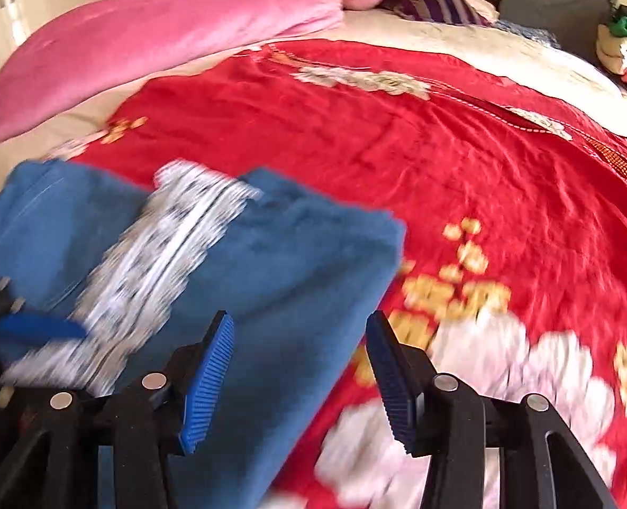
Estimate how far from the lens the pink quilt at [170, 42] is. In inches, please. Answer: 22.6 in
Give me the range from the camera to the surface at [308, 370]. In inches, please. Answer: 5.7 in
What is the Euclidean distance between the pink quilt at [170, 42] and the pants at [276, 274], in inches? Answer: 27.6 in
Are the camera and the surface at [436, 225] separated by more than 5.9 in? Reply YES or NO. Answer: YES
Measure the straight-line distance from the surface at [34, 367] to the surface at [436, 225]. In inches, please. Answer: 11.3 in
how far away is the surface at [333, 459] from the surface at [335, 315]
In inches, please. Answer: 2.9 in
The surface at [333, 459] or the surface at [335, 315]: which one is farther away from the camera? Answer: the surface at [335, 315]
